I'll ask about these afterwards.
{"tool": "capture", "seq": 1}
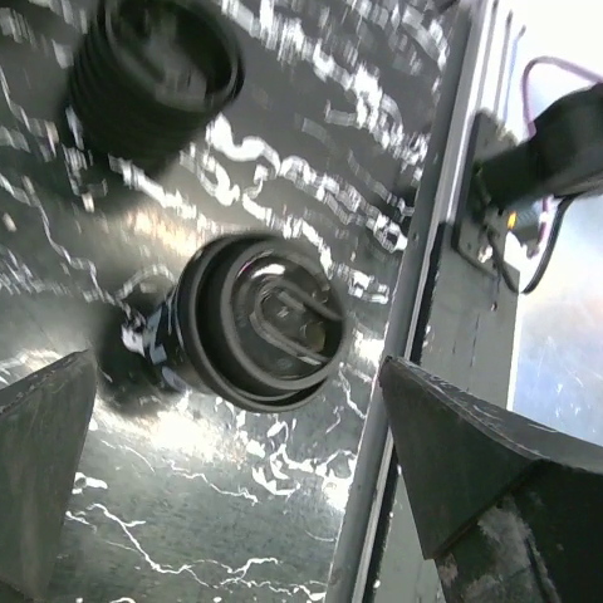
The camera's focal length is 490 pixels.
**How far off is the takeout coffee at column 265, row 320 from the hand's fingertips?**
Close to 3.0 inches.

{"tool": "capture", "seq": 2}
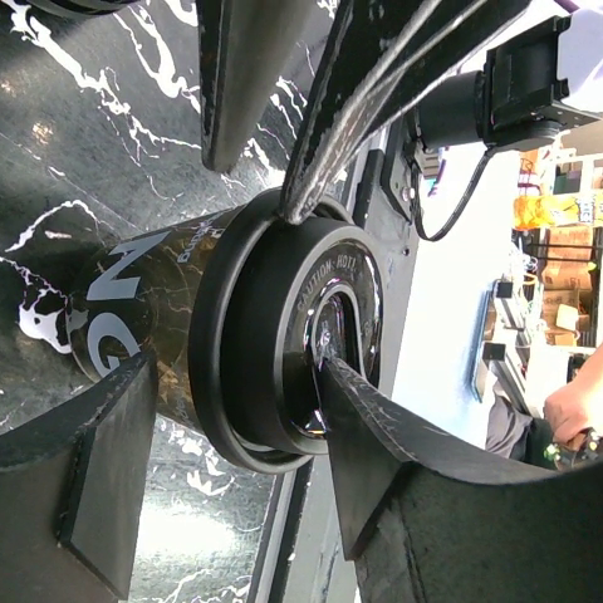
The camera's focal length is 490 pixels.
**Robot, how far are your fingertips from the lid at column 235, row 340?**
The gap is 0.9 inches.

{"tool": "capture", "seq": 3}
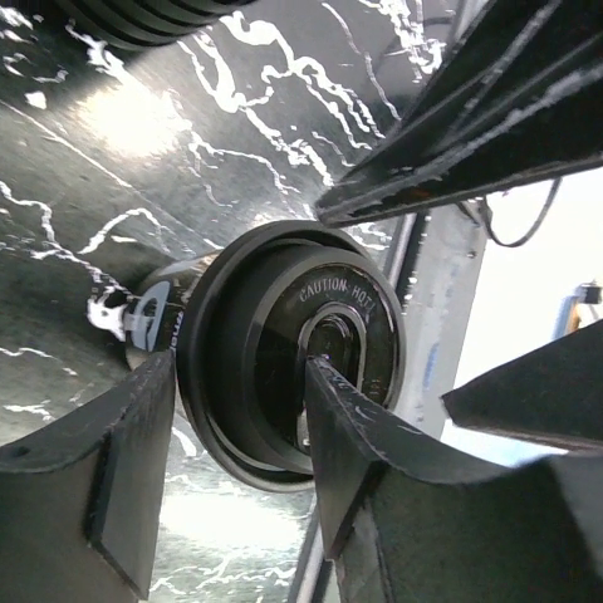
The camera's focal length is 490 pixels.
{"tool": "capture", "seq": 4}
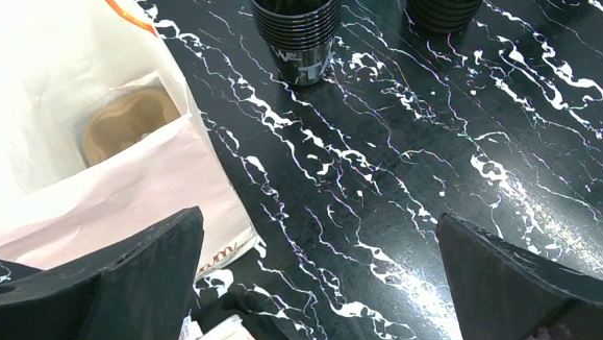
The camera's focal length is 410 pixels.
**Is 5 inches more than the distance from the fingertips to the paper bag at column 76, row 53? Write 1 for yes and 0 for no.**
0

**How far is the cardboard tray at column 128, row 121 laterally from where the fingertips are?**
Something like 8.7 inches left.

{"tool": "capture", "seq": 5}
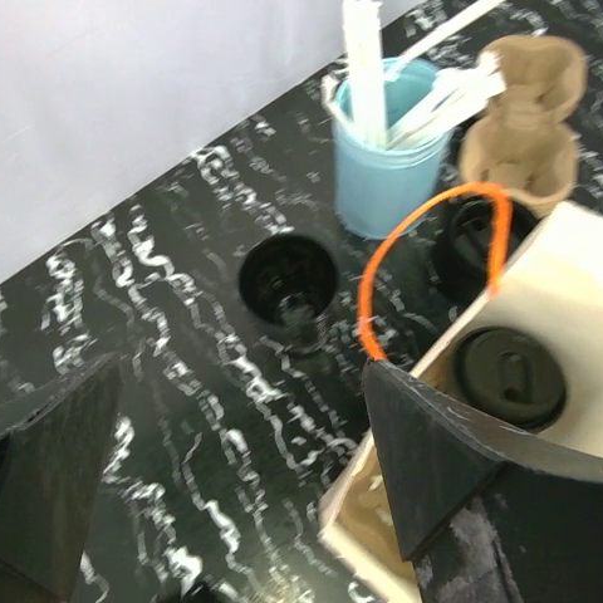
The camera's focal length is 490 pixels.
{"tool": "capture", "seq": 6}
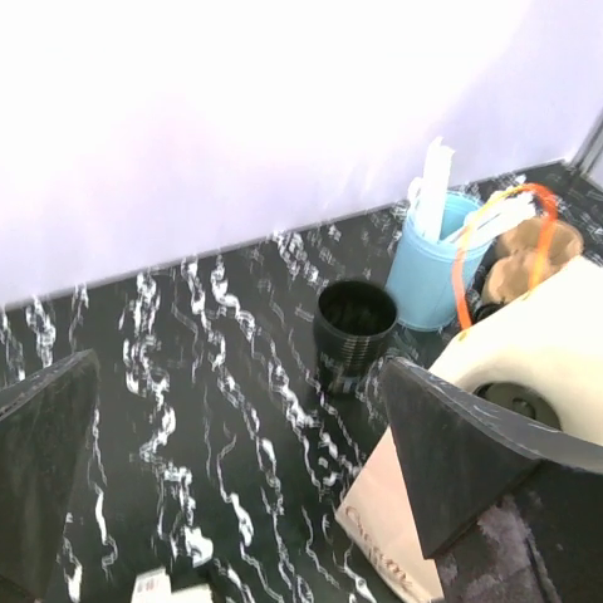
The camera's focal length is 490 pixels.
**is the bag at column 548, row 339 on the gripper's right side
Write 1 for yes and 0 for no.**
1

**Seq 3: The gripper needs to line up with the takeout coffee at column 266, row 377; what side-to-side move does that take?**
0.3 inches right, approximately.

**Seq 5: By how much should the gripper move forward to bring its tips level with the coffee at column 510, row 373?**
About 4.7 inches, forward only.

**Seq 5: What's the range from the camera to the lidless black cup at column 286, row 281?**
The lidless black cup at column 286, row 281 sits about 19.0 inches away.

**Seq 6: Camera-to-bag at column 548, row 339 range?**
Approximately 17.4 inches.

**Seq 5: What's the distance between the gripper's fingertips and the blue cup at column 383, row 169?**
Close to 13.5 inches.

